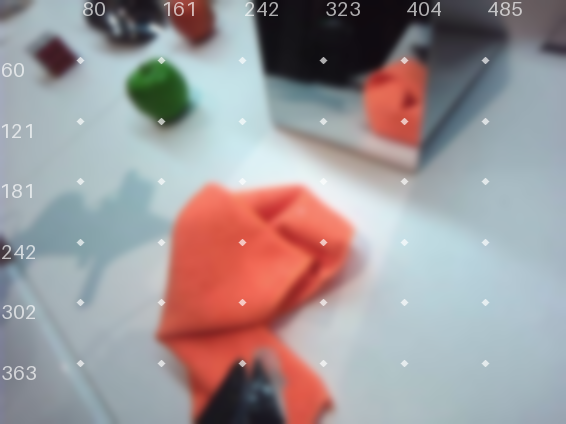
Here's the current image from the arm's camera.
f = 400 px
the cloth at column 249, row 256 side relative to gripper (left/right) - left
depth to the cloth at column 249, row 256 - 0.353 m
